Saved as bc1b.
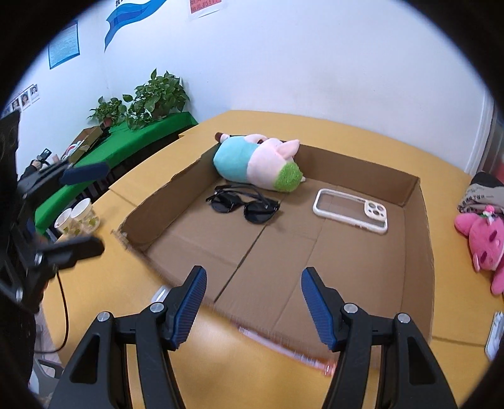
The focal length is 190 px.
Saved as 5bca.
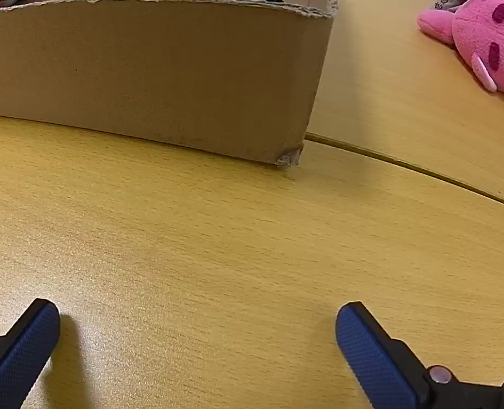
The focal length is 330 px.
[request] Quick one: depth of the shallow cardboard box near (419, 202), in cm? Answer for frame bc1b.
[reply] It's 25.4cm away.
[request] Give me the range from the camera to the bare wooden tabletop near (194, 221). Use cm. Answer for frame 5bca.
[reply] It's about 13.7cm away.
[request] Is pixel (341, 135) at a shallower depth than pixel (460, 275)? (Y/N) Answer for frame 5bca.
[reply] N
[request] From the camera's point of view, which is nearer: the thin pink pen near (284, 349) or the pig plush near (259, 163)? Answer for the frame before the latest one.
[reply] The closer one is the thin pink pen.
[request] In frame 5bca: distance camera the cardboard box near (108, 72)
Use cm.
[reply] Close to 12.3cm.
